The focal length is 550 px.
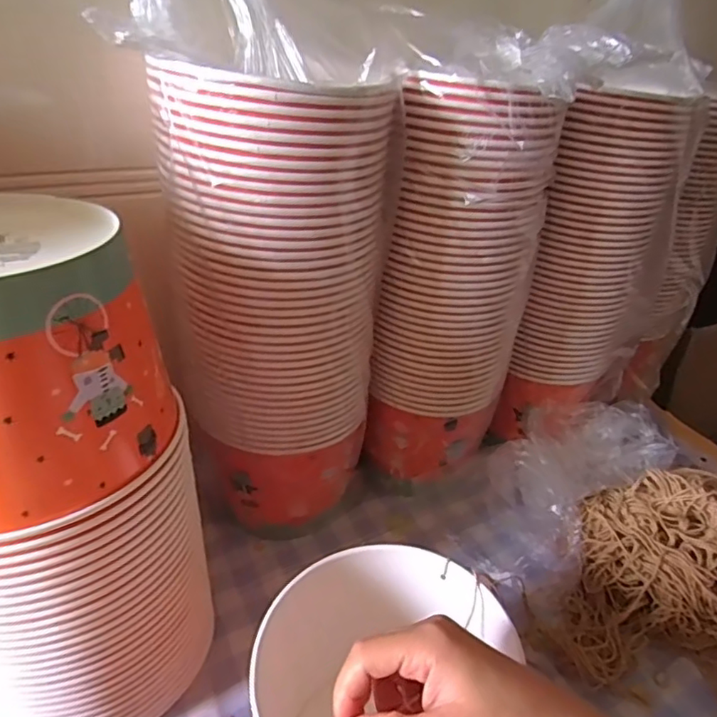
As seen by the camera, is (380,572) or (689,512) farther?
(689,512)

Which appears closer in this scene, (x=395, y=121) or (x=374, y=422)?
(x=395, y=121)

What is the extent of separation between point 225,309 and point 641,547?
0.44 metres

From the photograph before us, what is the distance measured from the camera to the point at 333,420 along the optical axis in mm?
489

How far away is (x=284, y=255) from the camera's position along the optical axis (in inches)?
15.12

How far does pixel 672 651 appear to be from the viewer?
0.48 m

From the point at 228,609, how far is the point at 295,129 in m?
0.41

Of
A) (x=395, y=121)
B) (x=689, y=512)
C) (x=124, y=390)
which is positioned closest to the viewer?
(x=124, y=390)

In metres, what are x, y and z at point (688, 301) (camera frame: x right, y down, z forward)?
(0.437, -0.076, 0.680)

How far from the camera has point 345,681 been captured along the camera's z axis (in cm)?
27.4

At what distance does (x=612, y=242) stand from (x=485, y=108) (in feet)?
0.72

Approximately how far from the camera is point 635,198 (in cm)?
48.7

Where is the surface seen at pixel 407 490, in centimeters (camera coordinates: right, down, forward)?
(5.9, 15.1, 63.0)

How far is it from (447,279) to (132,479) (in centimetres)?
28.1

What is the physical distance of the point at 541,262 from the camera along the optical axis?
54.0 cm

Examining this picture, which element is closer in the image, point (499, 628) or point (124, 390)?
point (124, 390)

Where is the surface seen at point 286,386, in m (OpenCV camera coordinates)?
(-0.057, 0.022, 0.451)

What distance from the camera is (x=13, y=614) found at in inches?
13.10

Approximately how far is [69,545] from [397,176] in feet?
1.07

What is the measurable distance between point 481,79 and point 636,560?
0.45m

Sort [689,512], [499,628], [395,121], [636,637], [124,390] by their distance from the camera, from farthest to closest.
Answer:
[689,512]
[636,637]
[395,121]
[499,628]
[124,390]

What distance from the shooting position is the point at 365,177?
1.265ft

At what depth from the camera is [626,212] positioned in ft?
1.63
